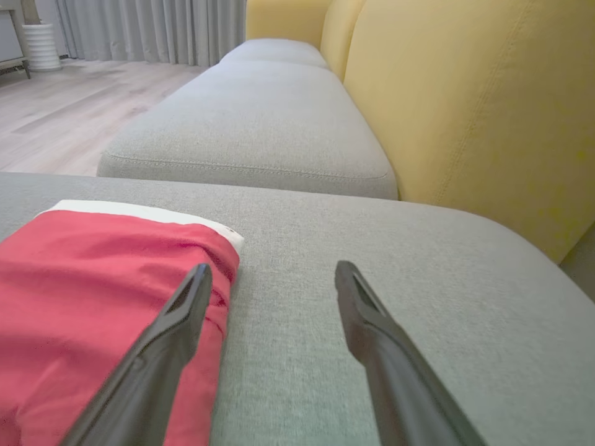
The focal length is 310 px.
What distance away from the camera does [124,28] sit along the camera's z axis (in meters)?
3.095

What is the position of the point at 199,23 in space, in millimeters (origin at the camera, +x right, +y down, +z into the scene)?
(-995, -2015, 3125)

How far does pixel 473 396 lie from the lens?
0.184m

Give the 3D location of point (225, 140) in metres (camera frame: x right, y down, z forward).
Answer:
(-0.129, -0.147, 0.552)

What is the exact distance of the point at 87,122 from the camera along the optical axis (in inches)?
62.36

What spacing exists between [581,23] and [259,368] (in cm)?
52.5

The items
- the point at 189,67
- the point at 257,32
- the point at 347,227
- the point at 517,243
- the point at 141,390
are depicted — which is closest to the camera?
the point at 141,390

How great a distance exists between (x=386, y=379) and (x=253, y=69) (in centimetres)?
121.9

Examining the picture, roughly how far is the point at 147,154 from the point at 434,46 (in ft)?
1.746

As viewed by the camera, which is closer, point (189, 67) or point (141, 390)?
point (141, 390)

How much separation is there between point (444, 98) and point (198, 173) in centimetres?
41.3

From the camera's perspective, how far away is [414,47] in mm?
649

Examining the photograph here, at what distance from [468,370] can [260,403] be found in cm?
13.7

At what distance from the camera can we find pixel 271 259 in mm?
256

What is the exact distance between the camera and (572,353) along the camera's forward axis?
0.229 meters

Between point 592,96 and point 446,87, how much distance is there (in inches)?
7.07

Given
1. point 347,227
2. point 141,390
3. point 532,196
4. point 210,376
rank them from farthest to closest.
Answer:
1. point 532,196
2. point 347,227
3. point 210,376
4. point 141,390

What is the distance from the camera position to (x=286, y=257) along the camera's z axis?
0.859 ft

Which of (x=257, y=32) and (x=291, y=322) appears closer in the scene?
(x=291, y=322)

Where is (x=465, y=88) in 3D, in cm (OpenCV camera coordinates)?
(23.8, -19.1, 46.8)

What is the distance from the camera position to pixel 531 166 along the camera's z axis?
47.7 centimetres

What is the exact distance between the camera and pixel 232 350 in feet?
0.593

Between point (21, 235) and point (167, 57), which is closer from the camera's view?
point (21, 235)
